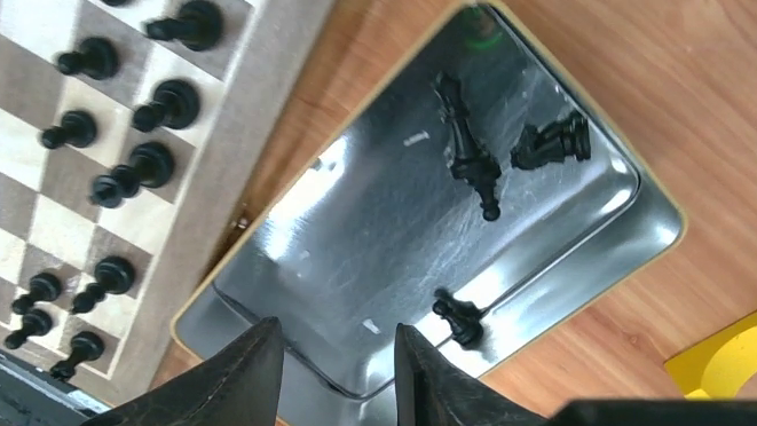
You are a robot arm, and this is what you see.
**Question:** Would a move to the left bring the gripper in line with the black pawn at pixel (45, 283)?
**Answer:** yes

